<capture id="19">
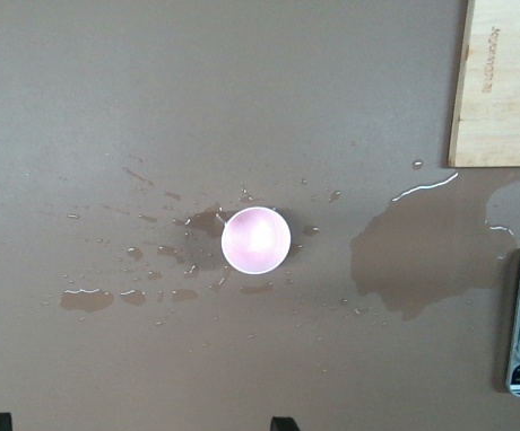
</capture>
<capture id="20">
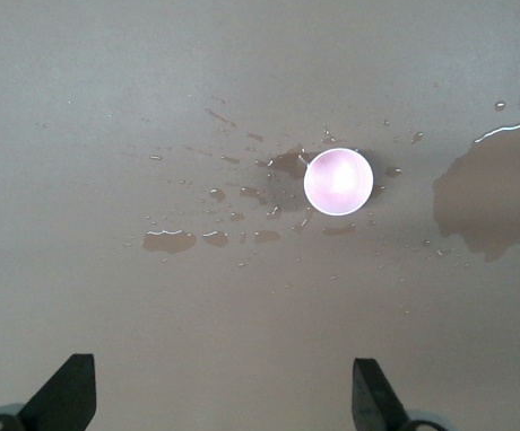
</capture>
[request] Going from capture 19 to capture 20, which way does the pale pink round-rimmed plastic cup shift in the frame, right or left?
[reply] right
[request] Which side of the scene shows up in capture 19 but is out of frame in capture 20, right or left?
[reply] right
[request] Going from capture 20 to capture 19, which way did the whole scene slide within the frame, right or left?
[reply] left
